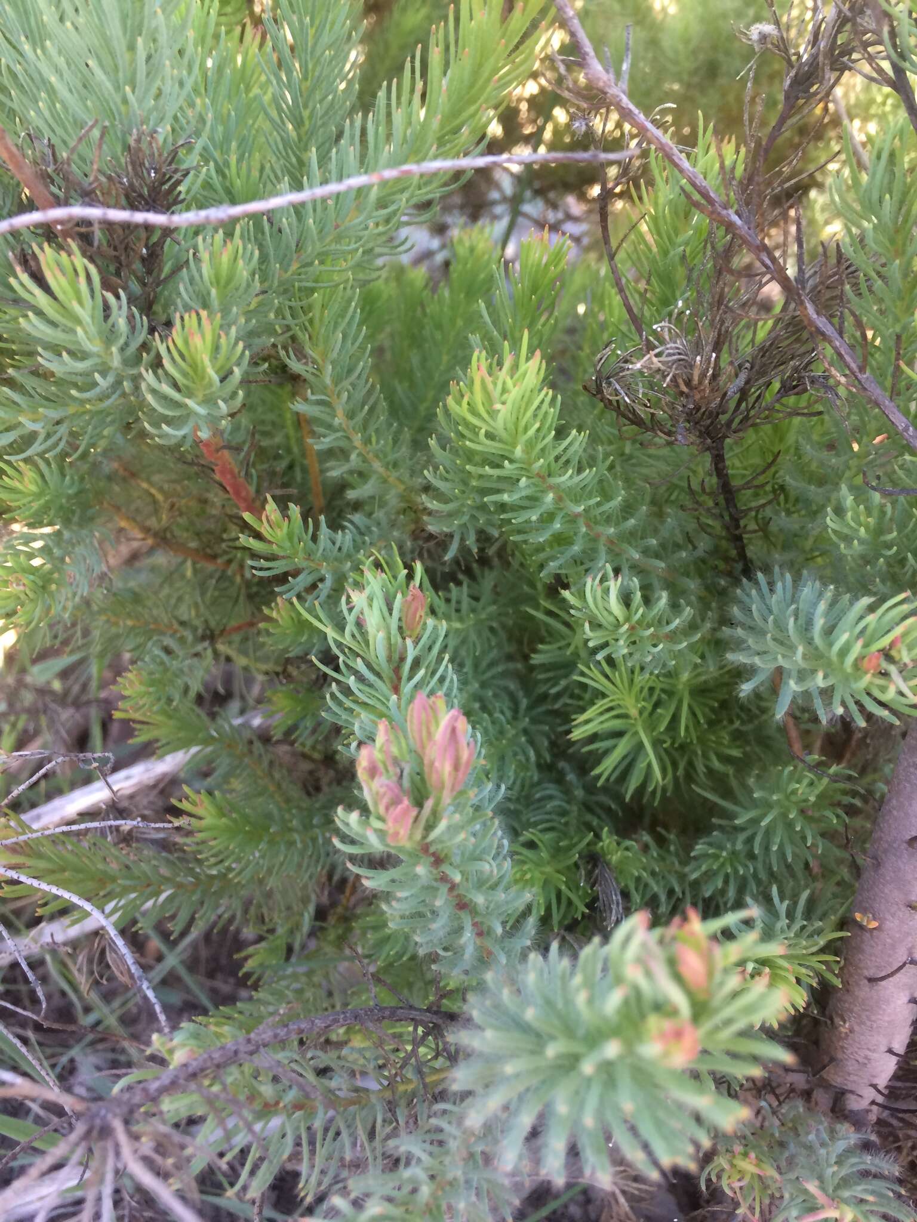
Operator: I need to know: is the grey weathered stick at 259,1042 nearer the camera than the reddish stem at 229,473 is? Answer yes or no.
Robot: Yes
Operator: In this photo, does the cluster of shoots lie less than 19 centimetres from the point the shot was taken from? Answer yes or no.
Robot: No
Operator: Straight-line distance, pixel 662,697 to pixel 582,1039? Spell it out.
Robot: Eighteen centimetres
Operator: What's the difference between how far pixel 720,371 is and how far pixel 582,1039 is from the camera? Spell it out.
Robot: Eleven centimetres
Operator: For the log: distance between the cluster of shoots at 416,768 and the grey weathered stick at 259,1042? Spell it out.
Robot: Eight centimetres
